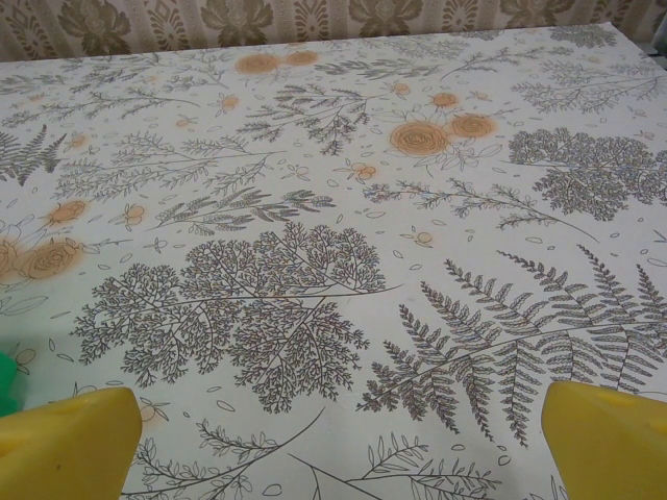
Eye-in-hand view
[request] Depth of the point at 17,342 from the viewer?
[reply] roughly 19.4 centimeters
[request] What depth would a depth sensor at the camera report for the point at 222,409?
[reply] roughly 16.9 centimeters
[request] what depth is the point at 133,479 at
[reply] roughly 15.3 centimeters
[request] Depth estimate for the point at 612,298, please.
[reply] roughly 19.3 centimeters
